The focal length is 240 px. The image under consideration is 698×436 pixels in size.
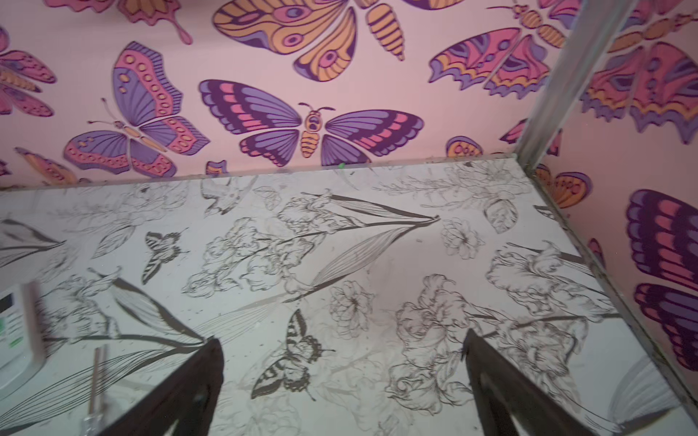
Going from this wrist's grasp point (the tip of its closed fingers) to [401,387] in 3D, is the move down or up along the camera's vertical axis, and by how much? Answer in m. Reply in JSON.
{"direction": "down", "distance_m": 0.113}

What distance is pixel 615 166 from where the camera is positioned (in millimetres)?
323

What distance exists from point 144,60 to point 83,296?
332 millimetres

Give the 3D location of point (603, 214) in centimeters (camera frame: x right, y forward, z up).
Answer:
(36.3, 34.2, -0.3)

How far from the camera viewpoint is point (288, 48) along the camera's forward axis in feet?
1.184

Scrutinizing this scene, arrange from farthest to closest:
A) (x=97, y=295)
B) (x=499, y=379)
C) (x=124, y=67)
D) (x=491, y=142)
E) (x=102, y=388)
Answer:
(x=491, y=142) > (x=124, y=67) > (x=97, y=295) > (x=102, y=388) > (x=499, y=379)

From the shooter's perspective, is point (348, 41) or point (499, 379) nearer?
point (499, 379)

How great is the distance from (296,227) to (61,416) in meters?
0.309

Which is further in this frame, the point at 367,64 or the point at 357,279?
the point at 367,64

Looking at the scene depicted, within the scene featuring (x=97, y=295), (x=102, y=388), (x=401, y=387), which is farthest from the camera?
(x=97, y=295)

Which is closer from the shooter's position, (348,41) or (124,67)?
(348,41)

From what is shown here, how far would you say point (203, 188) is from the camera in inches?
18.20

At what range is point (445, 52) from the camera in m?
0.363

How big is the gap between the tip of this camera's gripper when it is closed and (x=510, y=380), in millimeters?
55

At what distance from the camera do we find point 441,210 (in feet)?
1.245

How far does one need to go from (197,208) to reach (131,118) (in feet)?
0.635

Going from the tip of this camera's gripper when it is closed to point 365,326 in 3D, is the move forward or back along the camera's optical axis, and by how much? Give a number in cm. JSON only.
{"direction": "forward", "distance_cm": 19.0}

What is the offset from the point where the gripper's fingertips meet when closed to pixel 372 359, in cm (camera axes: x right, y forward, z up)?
(3.3, 16.8, -9.7)

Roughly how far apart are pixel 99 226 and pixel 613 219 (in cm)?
78.7

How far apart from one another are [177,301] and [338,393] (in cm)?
23.5

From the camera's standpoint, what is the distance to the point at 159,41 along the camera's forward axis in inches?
14.01

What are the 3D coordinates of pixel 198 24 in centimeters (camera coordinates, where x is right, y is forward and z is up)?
(-20.0, 34.1, 24.4)

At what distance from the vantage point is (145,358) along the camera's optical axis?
28.3 centimetres

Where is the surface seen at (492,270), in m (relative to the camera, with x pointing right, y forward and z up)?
(0.190, 0.312, -0.070)

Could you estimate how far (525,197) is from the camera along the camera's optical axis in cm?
38.0

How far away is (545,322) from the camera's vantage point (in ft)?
0.883

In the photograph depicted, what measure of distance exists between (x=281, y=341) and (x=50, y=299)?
1.129 feet
